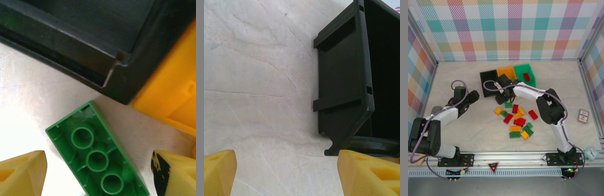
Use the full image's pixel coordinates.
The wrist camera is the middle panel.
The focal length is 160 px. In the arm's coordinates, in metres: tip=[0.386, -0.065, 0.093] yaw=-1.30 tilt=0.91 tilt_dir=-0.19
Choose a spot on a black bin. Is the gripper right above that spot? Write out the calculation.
Black bin: at (345, 81)
Going straight down, the gripper lands at: (249, 157)
Offset right in the picture ≈ 0.081 m
Offset up in the picture ≈ 0.074 m
Picture right, in the arm's axes = (cos(yaw), sin(yaw)) = (cos(-1.30), sin(-1.30)) = (0.267, -0.964)
Picture up, in the arm's axes = (-sin(yaw), cos(yaw)) = (0.964, 0.267)
Move = offset right × picture right + offset up × picture up = 0.081 × (0.267, -0.964) + 0.074 × (0.964, 0.267) = (0.093, -0.058) m
Goal = tip + move = (0.386, -0.065) + (0.093, -0.058) = (0.479, -0.123) m
Length of the move = √(0.093² + (-0.058)²) = 0.110 m
Lined up (within 0.02 m)? 0.110 ≥ 0.02, so no
